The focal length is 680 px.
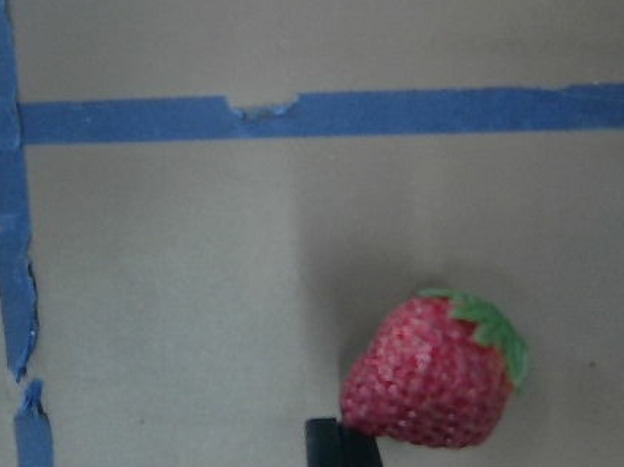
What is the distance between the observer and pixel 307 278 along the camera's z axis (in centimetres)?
16.2

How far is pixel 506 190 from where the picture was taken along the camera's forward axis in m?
0.156

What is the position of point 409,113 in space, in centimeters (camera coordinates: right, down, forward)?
(2.2, -2.7, 15.3)

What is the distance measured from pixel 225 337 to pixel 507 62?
92mm

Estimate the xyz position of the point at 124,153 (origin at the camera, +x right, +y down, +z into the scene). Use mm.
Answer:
(-44, -19, 158)

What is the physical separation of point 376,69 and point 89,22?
2.60 inches

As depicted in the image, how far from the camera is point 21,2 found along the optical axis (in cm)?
15.2

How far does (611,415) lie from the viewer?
6.51 inches

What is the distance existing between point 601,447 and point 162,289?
0.370 ft

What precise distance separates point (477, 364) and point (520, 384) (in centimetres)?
2.5

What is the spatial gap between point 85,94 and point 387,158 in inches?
2.82

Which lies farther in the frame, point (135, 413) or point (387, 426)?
point (135, 413)

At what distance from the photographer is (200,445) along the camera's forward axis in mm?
172

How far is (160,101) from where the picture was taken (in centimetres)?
15.5

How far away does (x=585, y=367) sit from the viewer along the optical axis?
0.536 ft

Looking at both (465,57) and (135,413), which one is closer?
(465,57)

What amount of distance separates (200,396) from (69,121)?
74mm

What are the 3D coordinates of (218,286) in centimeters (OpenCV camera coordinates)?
(-2.3, 1.3, 16.4)

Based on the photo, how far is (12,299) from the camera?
0.166 meters

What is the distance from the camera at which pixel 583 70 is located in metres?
0.150
